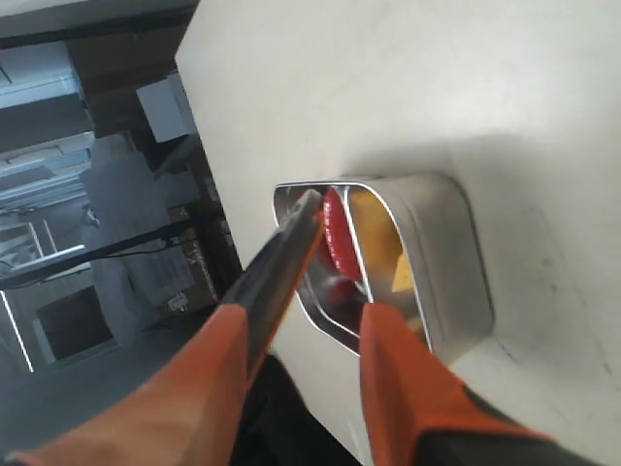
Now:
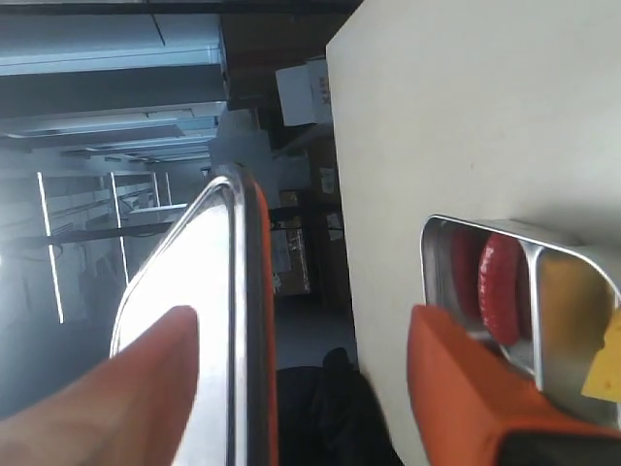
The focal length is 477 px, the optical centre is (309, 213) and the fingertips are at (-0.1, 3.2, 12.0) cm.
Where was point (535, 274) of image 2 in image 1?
[348, 210]
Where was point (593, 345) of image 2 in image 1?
[396, 254]
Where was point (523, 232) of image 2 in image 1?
[339, 180]
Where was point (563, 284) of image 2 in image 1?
[372, 214]
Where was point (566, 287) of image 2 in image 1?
[375, 216]
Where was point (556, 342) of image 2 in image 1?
[375, 260]
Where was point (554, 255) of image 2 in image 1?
[357, 191]
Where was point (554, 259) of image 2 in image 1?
[358, 194]
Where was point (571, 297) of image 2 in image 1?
[378, 222]
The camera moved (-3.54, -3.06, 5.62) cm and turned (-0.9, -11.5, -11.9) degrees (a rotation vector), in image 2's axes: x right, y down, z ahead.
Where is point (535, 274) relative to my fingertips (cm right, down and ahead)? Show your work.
In image 1: (348, 210)
Lens distortion: small
With the camera's turn undone = (348, 210) rotated by (0.9, 11.5, 11.9) degrees = (447, 221)
Parallax in x = 447 - 535 = -88 px
Pixels from centre = 447 - 309 = 138 px
Depth = (focal length × move right - pixels from centre × move ahead) / parallax = (477 × (-3.54) - 138 × 5.62) / (-88) = (-1688.58 - 775.56) / (-88) = -2464.14 / (-88) = 28.0 cm
Right of the camera = (x - centre x) × depth / focal length = (535 - 309) × 28.0 / 477 = 13.3 cm
Down from the camera = (y - centre y) × depth / focal length = (274 - 213) × 28.0 / 477 = 3.6 cm
Offset = (right, down, depth) - fingertips = (13.3, 3.6, 28.0) - (-0.1, 3.2, 12.0) = (13.4, 0.4, 16.0) cm
Would closing now pinch that exact spot? no
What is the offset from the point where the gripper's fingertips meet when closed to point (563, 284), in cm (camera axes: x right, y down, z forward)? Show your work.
In image 1: (372, 214)
Lens distortion: small
With the camera's turn undone = (372, 214) rotated by (0.9, 11.5, 11.9) degrees = (472, 230)
Parallax in x = 472 - 563 = -91 px
Pixels from centre = 472 - 309 = 163 px
Depth = (focal length × move right - pixels from centre × move ahead) / parallax = (477 × (-3.54) - 163 × 5.62) / (-91) = (-1688.58 - 916.06) / (-91) = -2604.64 / (-91) = 28.6 cm
Right of the camera ≈ 15.0 cm
Down from the camera ≈ 4.3 cm
Offset = (right, down, depth) - fingertips = (15.0, 4.3, 28.6) - (-0.1, 3.2, 12.0) = (15.1, 1.1, 16.6) cm
Would closing now pinch that exact spot? no
